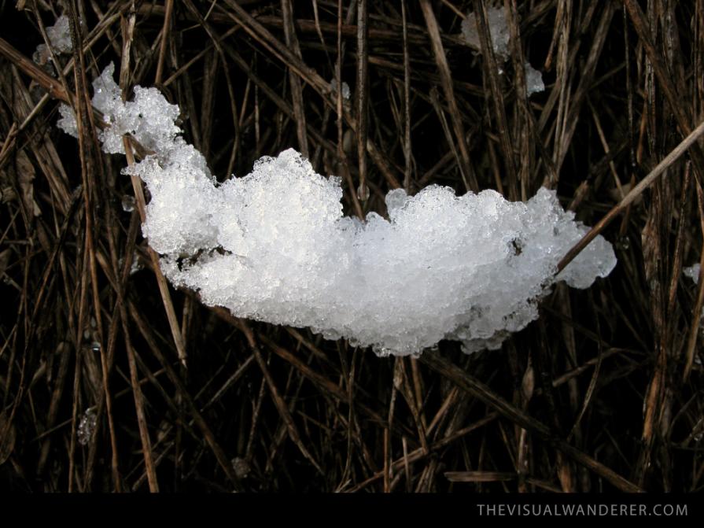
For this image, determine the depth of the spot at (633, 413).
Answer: Approximately 8.3 inches.
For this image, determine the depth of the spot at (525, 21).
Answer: Approximately 7.8 inches.
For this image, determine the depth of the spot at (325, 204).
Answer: Approximately 6.9 inches.
